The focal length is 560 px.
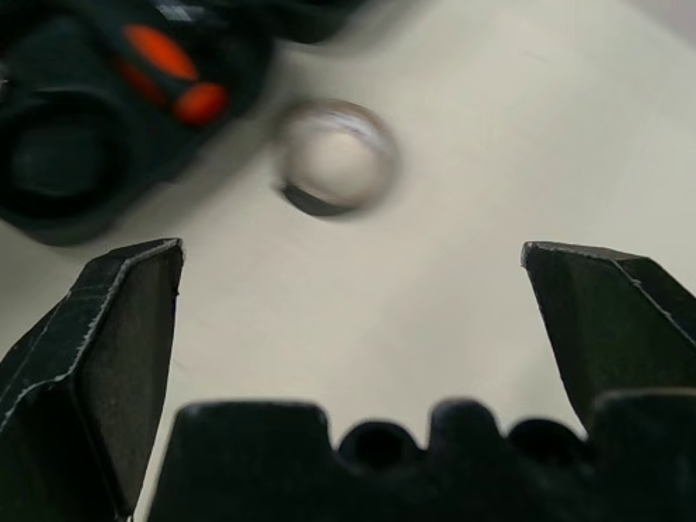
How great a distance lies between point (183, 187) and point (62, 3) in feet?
0.309

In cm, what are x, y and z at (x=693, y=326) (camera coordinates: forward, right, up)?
(6.8, 4.1, -0.8)

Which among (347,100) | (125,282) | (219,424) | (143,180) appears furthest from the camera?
(347,100)

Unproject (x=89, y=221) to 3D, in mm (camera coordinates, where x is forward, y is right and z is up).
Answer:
(197, -94, 15)

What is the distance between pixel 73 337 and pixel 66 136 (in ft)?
0.596

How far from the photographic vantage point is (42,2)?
0.744 ft

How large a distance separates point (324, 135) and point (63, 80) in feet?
0.365

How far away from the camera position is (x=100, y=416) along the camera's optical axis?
0.062 meters

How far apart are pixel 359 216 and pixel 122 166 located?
0.329 feet

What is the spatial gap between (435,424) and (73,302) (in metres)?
0.046

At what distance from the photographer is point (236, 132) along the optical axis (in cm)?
24.2

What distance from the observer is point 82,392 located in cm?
5.8

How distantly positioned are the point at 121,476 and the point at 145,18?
0.217 meters

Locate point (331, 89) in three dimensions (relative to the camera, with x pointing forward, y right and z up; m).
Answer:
(0.259, -0.008, 0.081)

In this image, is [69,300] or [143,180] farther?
[143,180]

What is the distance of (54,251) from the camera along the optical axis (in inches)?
8.39

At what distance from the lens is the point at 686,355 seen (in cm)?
6.6

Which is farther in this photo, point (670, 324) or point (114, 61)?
point (114, 61)

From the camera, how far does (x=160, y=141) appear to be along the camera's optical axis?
218 millimetres

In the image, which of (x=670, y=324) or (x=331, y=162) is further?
(x=331, y=162)

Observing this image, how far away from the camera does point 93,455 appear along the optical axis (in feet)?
0.203

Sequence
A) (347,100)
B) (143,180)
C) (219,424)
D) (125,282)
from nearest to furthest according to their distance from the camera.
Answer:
(219,424) → (125,282) → (143,180) → (347,100)

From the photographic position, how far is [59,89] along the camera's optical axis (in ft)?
0.710
